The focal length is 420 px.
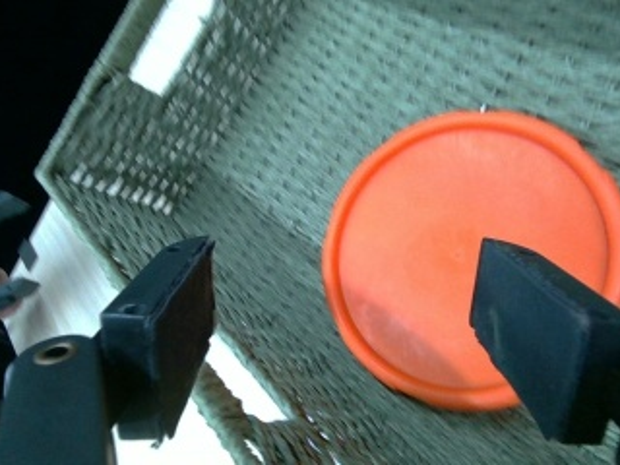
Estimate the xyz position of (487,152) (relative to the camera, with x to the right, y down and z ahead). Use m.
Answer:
(0.091, -0.042, 0.219)

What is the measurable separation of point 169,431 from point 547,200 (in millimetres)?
193

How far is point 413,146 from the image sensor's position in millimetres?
241

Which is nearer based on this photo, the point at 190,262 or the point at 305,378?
the point at 190,262

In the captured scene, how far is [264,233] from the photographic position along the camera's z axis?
1.011ft

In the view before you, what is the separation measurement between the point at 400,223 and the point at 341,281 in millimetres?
48

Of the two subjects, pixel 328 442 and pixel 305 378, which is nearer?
pixel 328 442

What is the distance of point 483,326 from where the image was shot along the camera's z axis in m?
0.10

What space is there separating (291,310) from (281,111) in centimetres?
15.4

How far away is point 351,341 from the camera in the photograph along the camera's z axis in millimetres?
232

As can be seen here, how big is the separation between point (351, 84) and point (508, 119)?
119 millimetres

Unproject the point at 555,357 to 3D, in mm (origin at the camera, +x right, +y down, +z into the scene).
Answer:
(42, 21, 72)

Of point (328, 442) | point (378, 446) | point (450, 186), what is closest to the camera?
point (328, 442)

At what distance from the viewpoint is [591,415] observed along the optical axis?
69 millimetres

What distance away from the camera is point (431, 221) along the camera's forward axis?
228 mm

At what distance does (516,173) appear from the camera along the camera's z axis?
0.21m

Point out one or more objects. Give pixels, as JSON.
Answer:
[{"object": "plate", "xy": [473, 241]}]

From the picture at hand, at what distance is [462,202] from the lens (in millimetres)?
221
